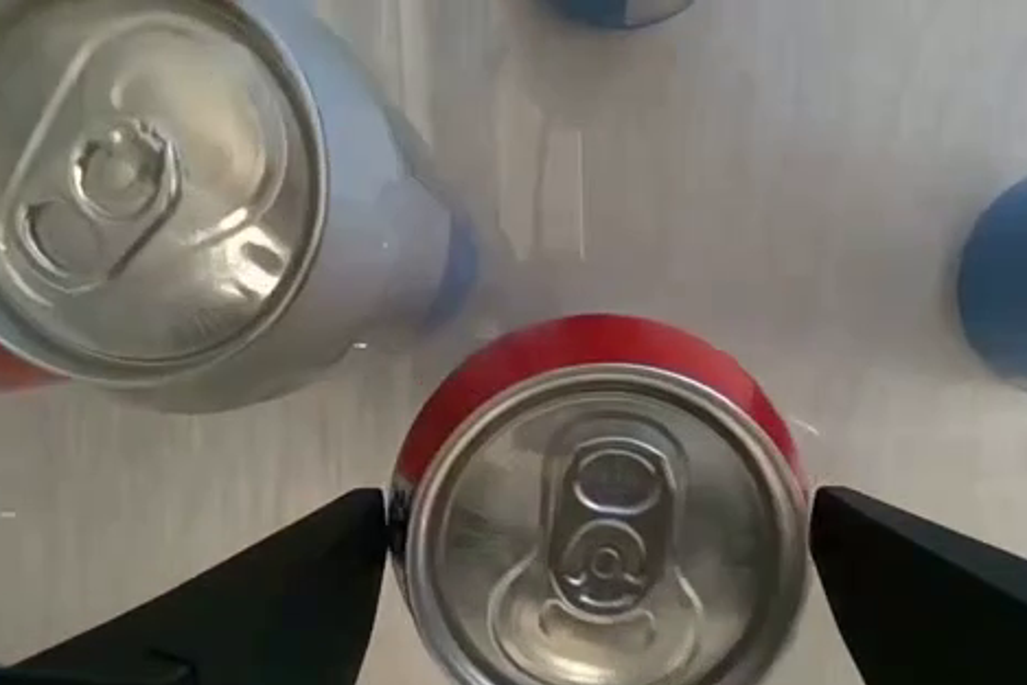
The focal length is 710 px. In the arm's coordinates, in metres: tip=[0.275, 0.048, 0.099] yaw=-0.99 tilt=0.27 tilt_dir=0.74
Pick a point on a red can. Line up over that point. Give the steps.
Red can: at (598, 539)
Where the gripper would land: (607, 515)
Gap right in the picture: about -0.002 m
Gap up in the picture: about 0.000 m
Picture right, in the arm's axes = (cos(yaw), sin(yaw)) = (cos(-0.99), sin(-0.99)) = (0.549, -0.836)
Picture up, in the arm's axes = (-sin(yaw), cos(yaw)) = (0.836, 0.549)
Move = gap right * picture right + gap up * picture up = -0.002 * (0.549, -0.836) + 0.000 * (0.836, 0.549) = (-0.001, 0.002) m
Goal = tip + move = (0.275, 0.048) + (-0.001, 0.002) = (0.274, 0.050) m
Distance to move = sqrt((-0.001)^2 + 0.002^2) = 0.002 m
Already lined up (within 0.02 m)? 0.002 < 0.02, so yes
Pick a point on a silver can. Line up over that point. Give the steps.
Silver can: at (134, 187)
Where the gripper would land: (607, 515)
Gap right in the picture: about -0.064 m
Gap up in the picture: about 0.047 m
Picture right, in the arm's axes = (cos(yaw), sin(yaw)) = (cos(-0.99), sin(-0.99)) = (0.549, -0.836)
Picture up, in the arm's axes = (-sin(yaw), cos(yaw)) = (0.836, 0.549)
Move = gap right * picture right + gap up * picture up = -0.064 * (0.549, -0.836) + 0.047 * (0.836, 0.549) = (0.004, 0.079) m
Goal = tip + move = (0.275, 0.048) + (0.004, 0.079) = (0.279, 0.127) m
Distance to move = sqrt(0.004^2 + 0.079^2) = 0.079 m
Already lined up (within 0.02 m)? 0.079 >= 0.02, so no
